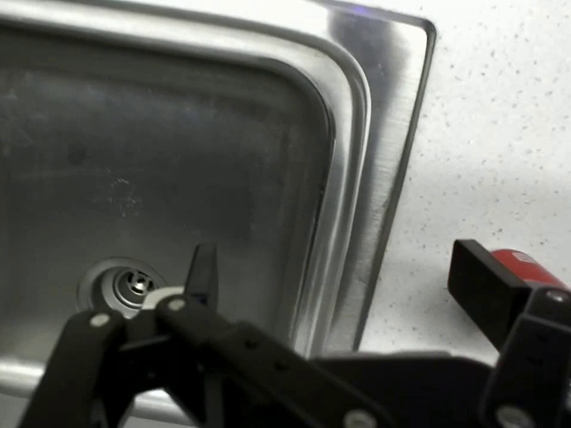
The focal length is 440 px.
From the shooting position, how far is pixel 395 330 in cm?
35.5

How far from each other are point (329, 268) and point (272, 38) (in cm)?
17.9

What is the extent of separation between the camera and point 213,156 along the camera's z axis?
430 millimetres

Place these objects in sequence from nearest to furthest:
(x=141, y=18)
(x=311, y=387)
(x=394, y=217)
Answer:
(x=311, y=387) → (x=141, y=18) → (x=394, y=217)

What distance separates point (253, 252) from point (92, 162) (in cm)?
19.0

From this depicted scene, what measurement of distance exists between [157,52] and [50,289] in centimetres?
29.4

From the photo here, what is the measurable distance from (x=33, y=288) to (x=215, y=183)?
0.250m

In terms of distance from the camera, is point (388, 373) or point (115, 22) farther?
point (115, 22)

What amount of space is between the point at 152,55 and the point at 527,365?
0.395m

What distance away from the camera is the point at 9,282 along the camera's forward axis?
1.555ft

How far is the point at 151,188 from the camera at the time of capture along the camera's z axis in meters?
0.442

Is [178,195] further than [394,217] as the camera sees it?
Yes

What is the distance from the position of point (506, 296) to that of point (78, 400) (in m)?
0.117

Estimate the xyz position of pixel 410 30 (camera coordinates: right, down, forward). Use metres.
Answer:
(0.078, -0.117, 0.284)

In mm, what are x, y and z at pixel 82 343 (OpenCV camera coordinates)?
(-46, 30, 96)

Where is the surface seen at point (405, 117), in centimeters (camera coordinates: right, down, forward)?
(8.1, -6.6, 30.4)

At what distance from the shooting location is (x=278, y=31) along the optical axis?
287 millimetres

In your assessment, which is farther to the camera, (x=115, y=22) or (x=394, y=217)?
(x=394, y=217)

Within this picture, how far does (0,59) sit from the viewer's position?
0.398 meters

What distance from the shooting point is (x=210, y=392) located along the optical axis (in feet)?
0.320

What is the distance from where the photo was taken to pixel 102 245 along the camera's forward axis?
465 millimetres

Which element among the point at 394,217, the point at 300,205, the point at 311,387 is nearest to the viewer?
the point at 311,387

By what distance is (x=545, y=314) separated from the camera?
0.379ft
